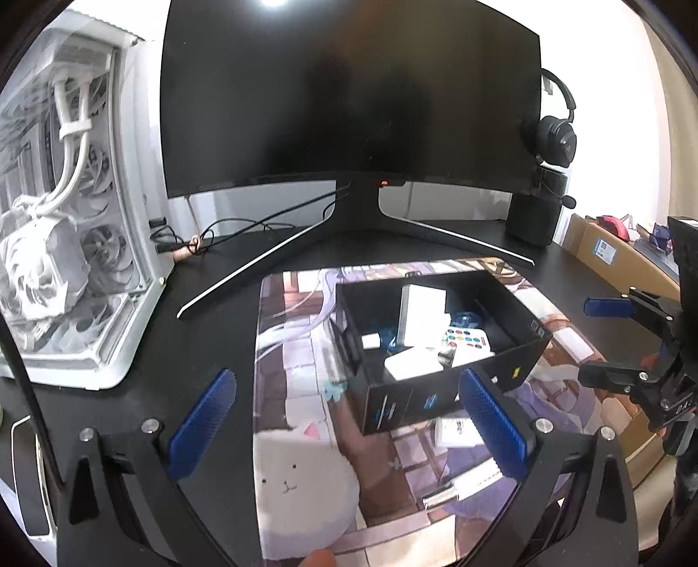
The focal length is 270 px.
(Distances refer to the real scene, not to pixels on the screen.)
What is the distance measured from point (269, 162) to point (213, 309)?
206mm

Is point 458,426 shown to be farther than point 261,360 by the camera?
No

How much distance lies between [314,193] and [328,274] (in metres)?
0.247

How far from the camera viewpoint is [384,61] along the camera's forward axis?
9.93 inches

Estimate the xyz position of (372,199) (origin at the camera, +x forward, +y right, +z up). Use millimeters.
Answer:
(513, 51, 181)

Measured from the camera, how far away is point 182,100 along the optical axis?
0.739 ft

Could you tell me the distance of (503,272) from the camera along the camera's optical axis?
1.382ft

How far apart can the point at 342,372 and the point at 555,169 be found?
25.18 inches

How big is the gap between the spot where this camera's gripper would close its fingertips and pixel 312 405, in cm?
11.4

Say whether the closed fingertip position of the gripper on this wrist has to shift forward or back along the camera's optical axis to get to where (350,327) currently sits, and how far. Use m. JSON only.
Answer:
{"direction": "forward", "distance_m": 0.068}

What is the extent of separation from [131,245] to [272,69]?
294 mm

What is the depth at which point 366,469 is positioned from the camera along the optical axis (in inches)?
6.62

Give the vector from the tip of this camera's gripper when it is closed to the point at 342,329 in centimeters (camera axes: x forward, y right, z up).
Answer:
(9.9, -0.4, 0.0)

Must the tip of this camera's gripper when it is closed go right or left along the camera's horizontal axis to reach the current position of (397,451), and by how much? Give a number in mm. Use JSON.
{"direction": "right", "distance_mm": 40}

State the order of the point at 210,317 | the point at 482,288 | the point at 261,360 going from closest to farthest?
the point at 261,360 → the point at 482,288 → the point at 210,317

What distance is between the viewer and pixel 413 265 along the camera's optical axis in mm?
426

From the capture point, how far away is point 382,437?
19.1 cm

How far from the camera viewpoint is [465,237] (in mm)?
489

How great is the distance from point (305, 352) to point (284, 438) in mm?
99

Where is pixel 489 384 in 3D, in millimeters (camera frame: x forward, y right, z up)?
(89, 55, -37)

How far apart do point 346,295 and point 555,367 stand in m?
0.265

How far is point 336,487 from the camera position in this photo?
155 mm

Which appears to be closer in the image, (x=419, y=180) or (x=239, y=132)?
(x=239, y=132)

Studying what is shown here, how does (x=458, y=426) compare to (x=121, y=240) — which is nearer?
(x=458, y=426)

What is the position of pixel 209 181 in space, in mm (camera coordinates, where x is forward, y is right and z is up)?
(298, -180, 142)

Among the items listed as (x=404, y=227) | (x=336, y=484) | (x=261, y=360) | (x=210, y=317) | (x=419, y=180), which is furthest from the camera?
(x=404, y=227)

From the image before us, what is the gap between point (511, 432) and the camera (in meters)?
0.064
